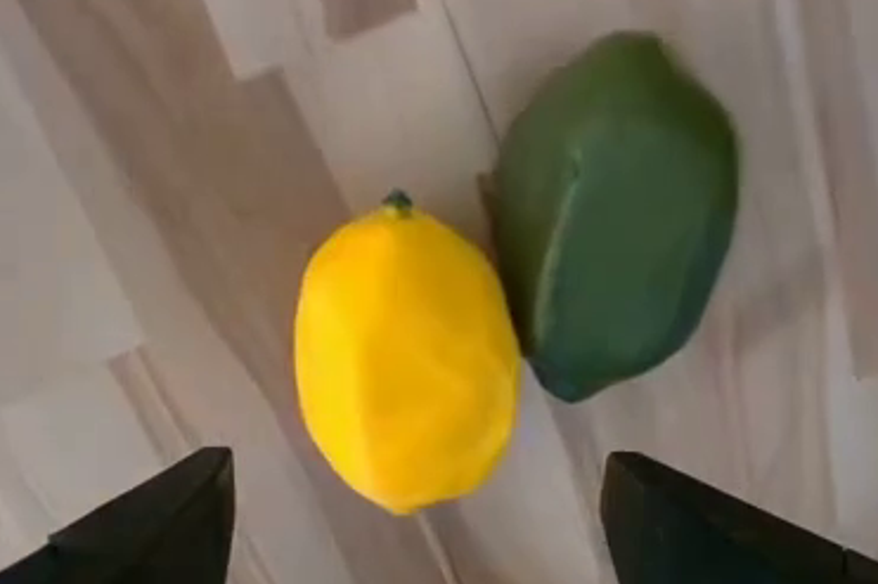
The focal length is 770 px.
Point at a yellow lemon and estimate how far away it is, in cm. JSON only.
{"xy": [408, 360], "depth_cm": 15.2}
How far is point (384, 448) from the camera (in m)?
0.157
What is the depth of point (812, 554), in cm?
7.4
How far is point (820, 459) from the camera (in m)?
0.231
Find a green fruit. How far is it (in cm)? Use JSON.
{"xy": [614, 211], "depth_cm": 15.0}
